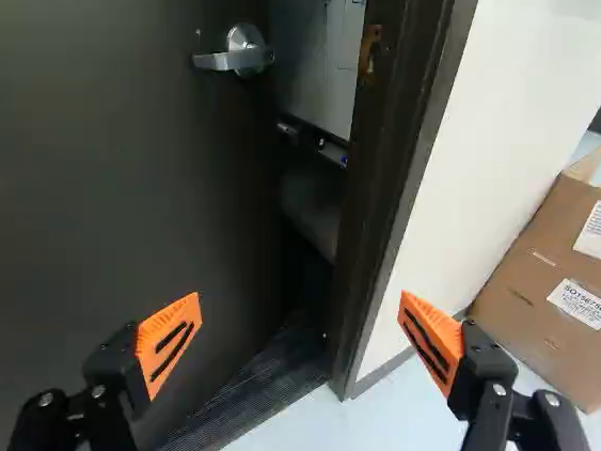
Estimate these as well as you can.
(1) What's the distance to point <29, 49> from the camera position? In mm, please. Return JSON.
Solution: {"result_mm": 253}
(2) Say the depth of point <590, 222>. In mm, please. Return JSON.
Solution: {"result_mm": 724}
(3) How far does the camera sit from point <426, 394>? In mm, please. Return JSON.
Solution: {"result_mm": 885}
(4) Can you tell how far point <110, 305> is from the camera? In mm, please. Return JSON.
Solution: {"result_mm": 406}
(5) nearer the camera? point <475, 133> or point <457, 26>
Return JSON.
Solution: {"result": "point <457, 26>"}
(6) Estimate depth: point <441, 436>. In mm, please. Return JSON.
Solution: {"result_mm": 784}
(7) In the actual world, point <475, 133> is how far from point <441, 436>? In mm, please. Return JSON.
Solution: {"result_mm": 928}
